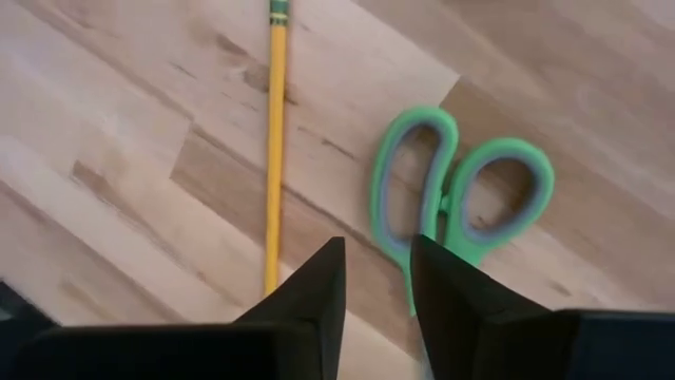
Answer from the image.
Prompt: What's the spacing between the jaw tips and the pencil seen at column 275, row 137? Use centimeters. Roughly is fine. Say it as you would aloud.
Response: eight centimetres

